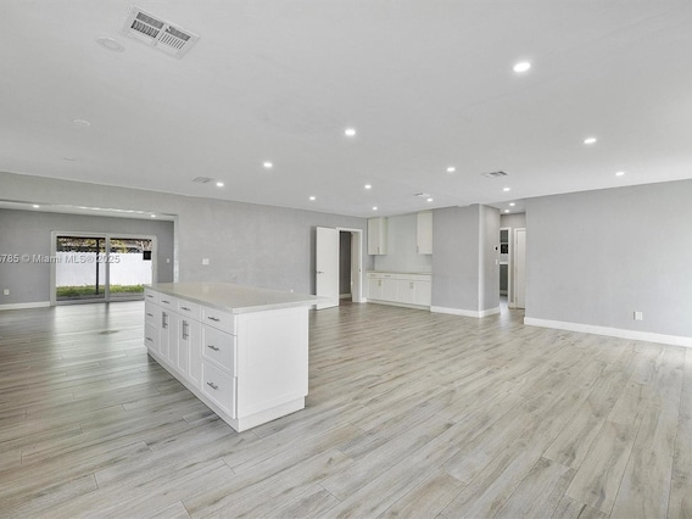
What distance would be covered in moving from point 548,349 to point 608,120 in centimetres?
319

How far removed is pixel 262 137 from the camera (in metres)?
3.53

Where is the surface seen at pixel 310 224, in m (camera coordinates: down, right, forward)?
(-0.86, -0.87, 8.65)

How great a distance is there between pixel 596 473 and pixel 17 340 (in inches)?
281

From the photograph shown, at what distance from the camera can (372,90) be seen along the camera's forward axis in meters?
2.54

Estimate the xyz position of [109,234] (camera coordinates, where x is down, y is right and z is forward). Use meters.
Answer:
(-0.69, -6.55, 9.86)

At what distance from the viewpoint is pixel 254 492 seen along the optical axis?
192cm

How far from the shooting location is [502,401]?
3101mm

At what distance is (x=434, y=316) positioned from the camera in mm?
7767

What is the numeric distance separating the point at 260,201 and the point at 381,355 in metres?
4.41

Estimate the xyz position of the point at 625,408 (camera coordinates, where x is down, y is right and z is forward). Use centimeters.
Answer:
(128, 241, 296)

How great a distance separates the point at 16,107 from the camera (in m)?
2.88

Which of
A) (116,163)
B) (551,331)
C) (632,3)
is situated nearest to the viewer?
(632,3)

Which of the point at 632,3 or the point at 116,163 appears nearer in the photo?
the point at 632,3

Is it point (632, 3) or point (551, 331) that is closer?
point (632, 3)

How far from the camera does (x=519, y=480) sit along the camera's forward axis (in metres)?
2.01

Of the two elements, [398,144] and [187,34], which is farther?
[398,144]

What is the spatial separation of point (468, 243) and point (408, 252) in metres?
2.02

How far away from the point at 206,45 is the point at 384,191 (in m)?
4.51

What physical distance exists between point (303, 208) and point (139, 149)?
4.64m

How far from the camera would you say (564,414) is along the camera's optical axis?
2848mm

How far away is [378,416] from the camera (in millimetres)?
2823

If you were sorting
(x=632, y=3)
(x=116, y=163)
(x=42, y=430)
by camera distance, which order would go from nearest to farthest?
(x=632, y=3) → (x=42, y=430) → (x=116, y=163)
